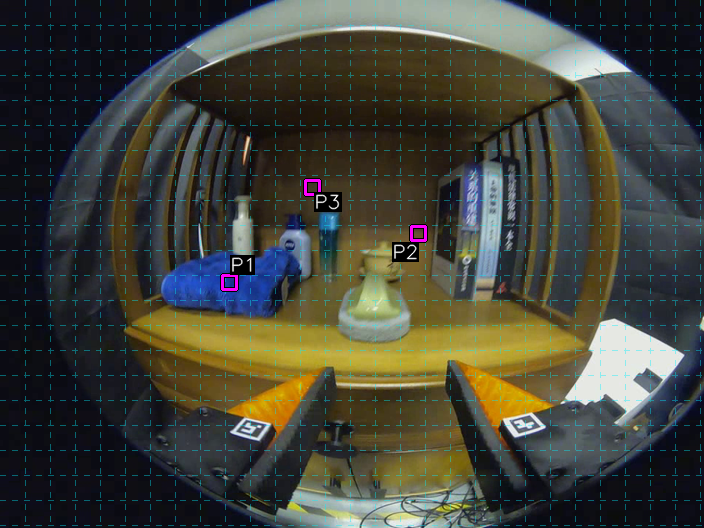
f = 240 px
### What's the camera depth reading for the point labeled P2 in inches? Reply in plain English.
Somewhere near 19.9 in.

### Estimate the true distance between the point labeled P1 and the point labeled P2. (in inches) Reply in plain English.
I'd say 15.4 in.

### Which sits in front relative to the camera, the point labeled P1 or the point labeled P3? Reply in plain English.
The point labeled P1 is nearer.

